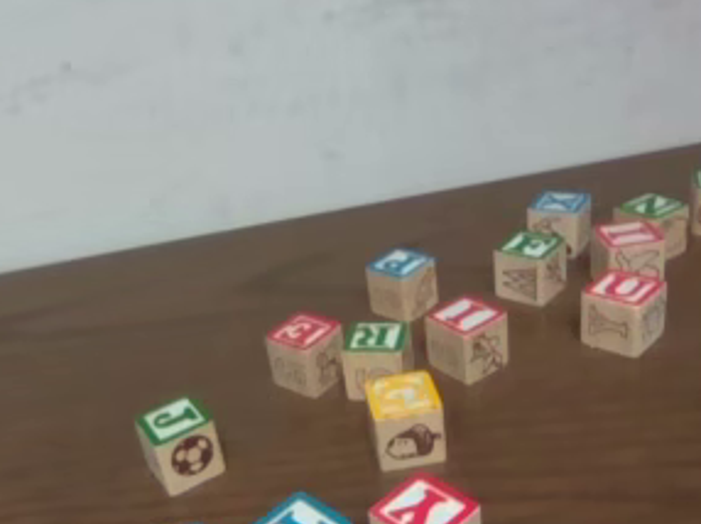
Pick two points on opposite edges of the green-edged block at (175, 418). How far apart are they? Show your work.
Actual span ≈ 2.8 cm
Edges: (145, 434), (200, 406)
Span in the image = √((200 − 145)² + (434 − 406)²) = 62 px
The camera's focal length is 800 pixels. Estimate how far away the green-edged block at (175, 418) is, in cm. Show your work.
Distance from the camera = focal length × actual span / span in the image = 800 × 2.8 / 62 = 36.1 cm
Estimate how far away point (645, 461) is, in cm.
33.0
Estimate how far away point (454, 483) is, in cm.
34.3
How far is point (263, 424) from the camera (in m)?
0.41
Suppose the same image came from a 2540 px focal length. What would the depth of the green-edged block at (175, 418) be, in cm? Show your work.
Distance from the camera = focal length × actual span / span in the image = 2540 × 2.8 / 62 = 114.7 cm
